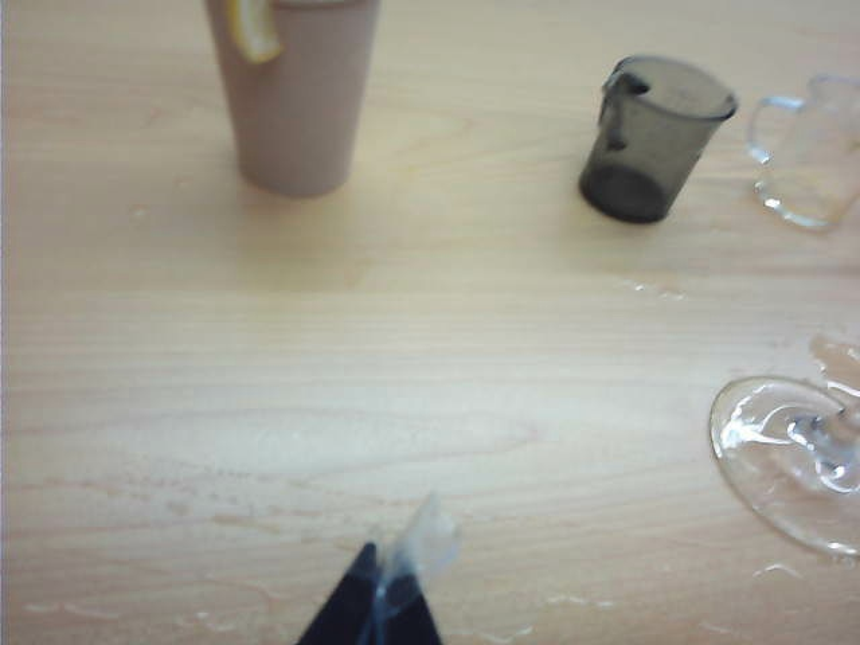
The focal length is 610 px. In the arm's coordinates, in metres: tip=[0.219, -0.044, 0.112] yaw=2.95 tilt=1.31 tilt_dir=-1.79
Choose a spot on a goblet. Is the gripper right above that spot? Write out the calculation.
Goblet: at (793, 456)
Going straight down, the gripper lands: below the image
Error right in the image ≈ 0.153 m
Error up in the image ≈ 0.093 m
Image right, in the arm's axes = (cos(yaw), sin(yaw)) = (cos(2.95), sin(2.95)) = (-0.982, 0.190)
Image up, in the arm's axes = (-sin(yaw), cos(yaw)) = (-0.190, -0.982)
Move = error right · image right + error up · image up = 0.153 · (-0.982, 0.190) + 0.093 · (-0.190, -0.982) = (-0.168, -0.062) m
Goal = tip + move = (0.219, -0.044) + (-0.168, -0.062) = (0.051, -0.106) m
Length of the move = √((-0.168)² + (-0.062)²) = 0.179 m
Lined up (within 0.02 m)? 0.179 ≥ 0.02, so no
